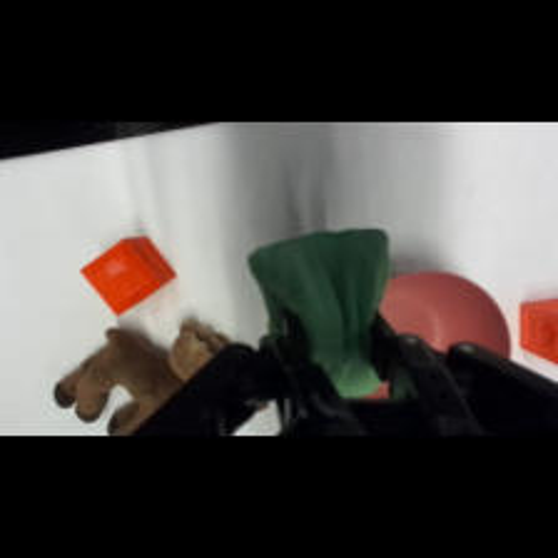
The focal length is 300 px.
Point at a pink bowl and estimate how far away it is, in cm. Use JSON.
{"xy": [444, 310], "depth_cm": 33.7}
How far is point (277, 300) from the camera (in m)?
0.15
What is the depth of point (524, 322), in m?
0.35
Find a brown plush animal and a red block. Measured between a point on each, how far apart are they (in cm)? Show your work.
Brown plush animal: at (150, 374), depth: about 30.9 cm
Red block: at (130, 272), depth: about 28.7 cm
Gap in the image plane: about 10.5 cm
Depth gap = 30.9 - 28.7 = 2.2 cm
Straight-line distance = sqrt(gap in the image plane^2 + depth gap^2) = sqrt(10.5^2 + 2.2^2) = 10.7 cm
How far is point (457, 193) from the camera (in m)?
0.33
